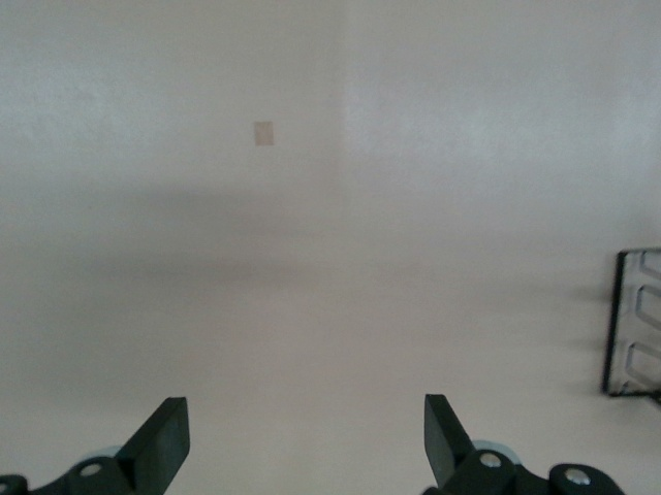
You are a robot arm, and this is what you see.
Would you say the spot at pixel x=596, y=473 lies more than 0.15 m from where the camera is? No.
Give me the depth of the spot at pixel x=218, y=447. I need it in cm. About 61.4 cm.
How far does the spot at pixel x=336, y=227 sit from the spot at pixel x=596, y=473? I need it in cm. About 45.6 cm.
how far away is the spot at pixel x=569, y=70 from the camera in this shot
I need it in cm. About 49.8 cm.
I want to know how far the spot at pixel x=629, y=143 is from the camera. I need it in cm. About 51.9 cm.
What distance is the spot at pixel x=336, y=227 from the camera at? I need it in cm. About 53.9 cm.
